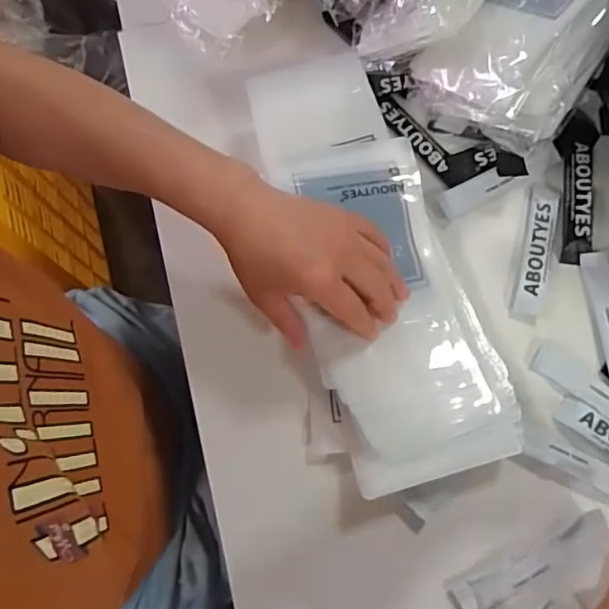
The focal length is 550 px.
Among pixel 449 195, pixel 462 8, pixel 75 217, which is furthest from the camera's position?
pixel 75 217

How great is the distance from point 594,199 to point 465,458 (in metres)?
0.248

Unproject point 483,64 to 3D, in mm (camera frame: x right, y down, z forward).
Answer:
(143, -192, 435)

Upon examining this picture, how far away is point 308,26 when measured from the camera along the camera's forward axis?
0.500 m

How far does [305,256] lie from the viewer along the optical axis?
1.154ft

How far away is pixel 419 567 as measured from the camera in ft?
1.377

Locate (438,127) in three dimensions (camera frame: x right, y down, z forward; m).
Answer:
(0.119, -0.157, 0.485)

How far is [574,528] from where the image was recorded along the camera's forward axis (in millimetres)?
409

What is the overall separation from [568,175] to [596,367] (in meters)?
0.163

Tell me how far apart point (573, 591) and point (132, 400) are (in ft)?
1.201

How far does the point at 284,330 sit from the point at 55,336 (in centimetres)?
15.8

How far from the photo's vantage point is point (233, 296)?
460 mm

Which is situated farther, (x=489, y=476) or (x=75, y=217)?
(x=75, y=217)

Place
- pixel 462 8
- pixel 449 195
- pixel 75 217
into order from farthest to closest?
pixel 75 217 > pixel 449 195 > pixel 462 8

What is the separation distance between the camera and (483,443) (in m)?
0.408

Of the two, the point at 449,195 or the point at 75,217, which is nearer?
the point at 449,195

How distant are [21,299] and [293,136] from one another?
9.64 inches

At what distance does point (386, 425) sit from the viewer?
1.333ft

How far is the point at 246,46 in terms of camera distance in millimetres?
497

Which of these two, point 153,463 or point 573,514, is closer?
point 573,514

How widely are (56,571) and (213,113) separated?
1.270 ft

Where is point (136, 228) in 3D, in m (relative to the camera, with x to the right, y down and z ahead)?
(-0.354, -0.161, 1.163)

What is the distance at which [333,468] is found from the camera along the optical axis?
1.400ft
